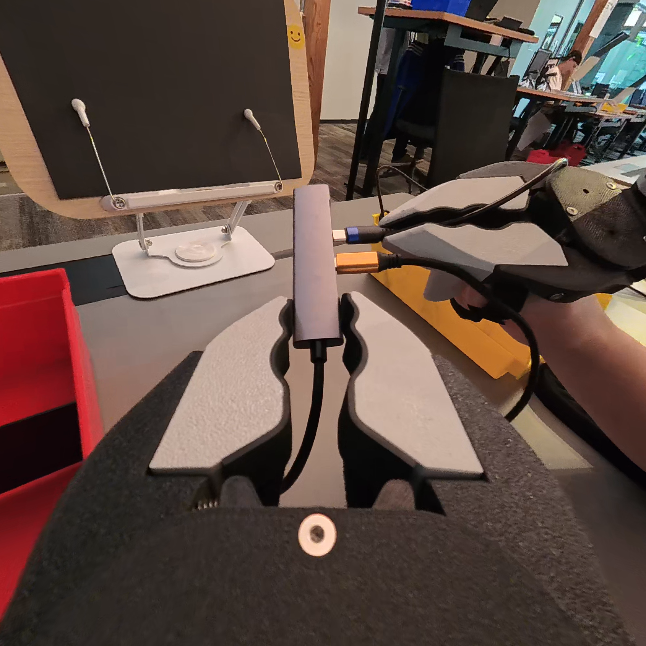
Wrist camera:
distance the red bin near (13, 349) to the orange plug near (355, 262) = 356 millimeters
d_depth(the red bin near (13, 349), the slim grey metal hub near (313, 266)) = 152 millimeters
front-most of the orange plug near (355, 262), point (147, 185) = the orange plug near (355, 262)
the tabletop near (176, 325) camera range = 393 millimeters
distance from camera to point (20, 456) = 223 millimeters
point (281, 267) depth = 523 millimeters
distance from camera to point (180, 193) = 345 millimeters
